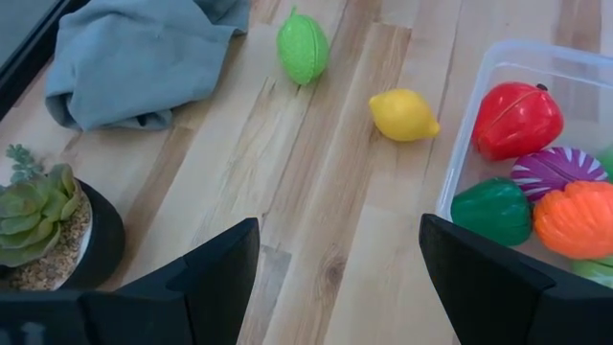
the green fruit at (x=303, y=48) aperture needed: 5.6 cm
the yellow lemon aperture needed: 4.5 cm
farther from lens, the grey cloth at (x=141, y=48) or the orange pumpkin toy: The grey cloth
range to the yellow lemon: 25.0 cm
